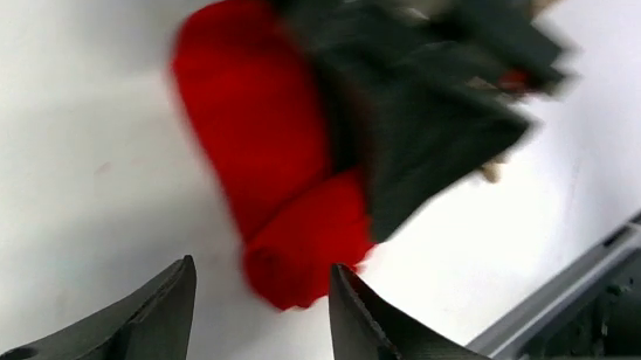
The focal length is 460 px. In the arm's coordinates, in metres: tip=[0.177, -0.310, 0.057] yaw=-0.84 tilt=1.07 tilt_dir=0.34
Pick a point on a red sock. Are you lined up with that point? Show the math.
Red sock: pixel (246, 84)
Where the gripper would land if lowered vertically: (201, 266)
Gap right in the picture ≈ 0.014 m
Gap up in the picture ≈ 0.075 m
Picture right, in the arm's axes = (cos(yaw), sin(yaw)) = (cos(-0.84), sin(-0.84)) = (0.667, -0.745)
Picture up, in the arm's axes = (-sin(yaw), cos(yaw)) = (0.745, 0.667)
Move = gap right · picture right + gap up · picture up = 0.014 · (0.667, -0.745) + 0.075 · (0.745, 0.667) = (0.065, 0.040) m
New position = tip + move = (0.177, -0.310) + (0.065, 0.040) = (0.242, -0.270) m
Distance to move = √(0.065² + 0.040²) = 0.076 m
Lined up (within 0.02 m)? 0.076 ≥ 0.02, so no
